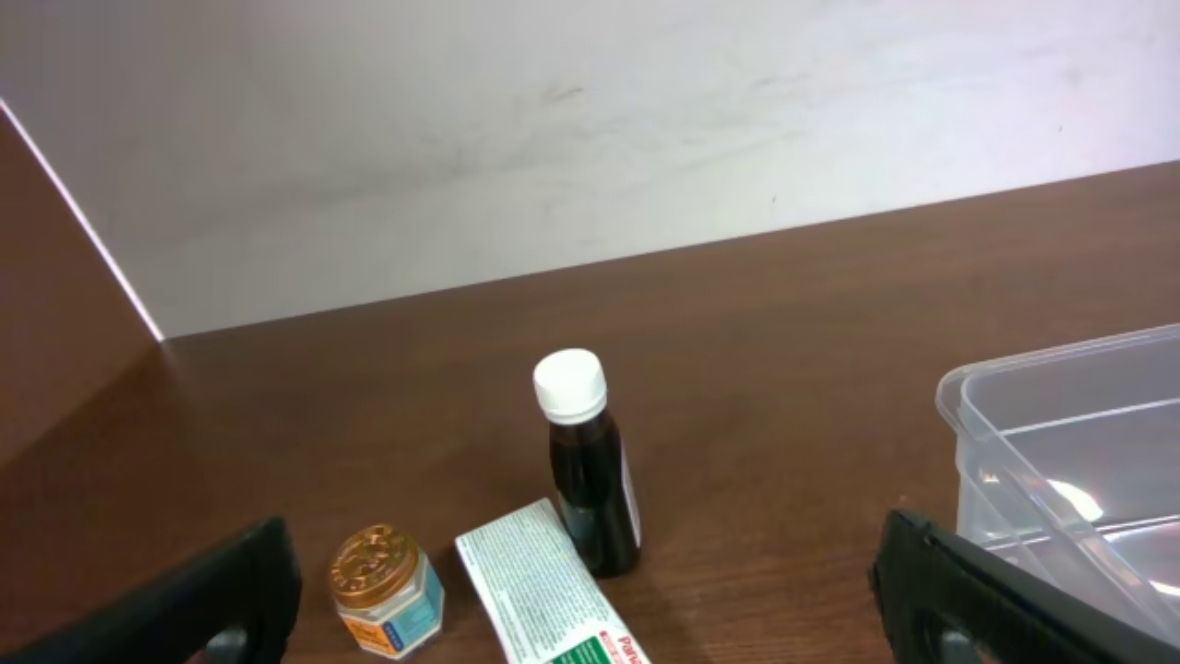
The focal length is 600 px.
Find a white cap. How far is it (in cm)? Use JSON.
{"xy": [570, 384], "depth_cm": 25.0}
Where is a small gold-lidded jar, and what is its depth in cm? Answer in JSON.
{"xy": [384, 589], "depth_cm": 25.8}
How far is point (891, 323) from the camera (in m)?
0.433
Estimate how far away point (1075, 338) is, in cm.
37.7
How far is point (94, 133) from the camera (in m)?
0.585
